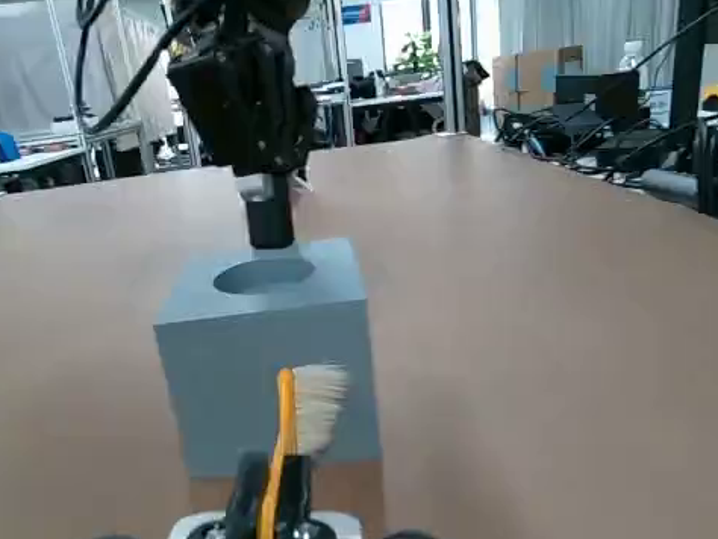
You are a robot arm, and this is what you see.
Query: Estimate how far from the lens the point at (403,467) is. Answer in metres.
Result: 0.262 metres
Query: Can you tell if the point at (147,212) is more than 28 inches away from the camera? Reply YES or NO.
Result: YES
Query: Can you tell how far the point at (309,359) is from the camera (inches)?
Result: 9.7 inches
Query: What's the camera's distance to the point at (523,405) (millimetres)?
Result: 303 millimetres
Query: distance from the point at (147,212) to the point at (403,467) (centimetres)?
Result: 75.7 centimetres
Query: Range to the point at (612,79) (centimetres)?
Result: 111.7 centimetres
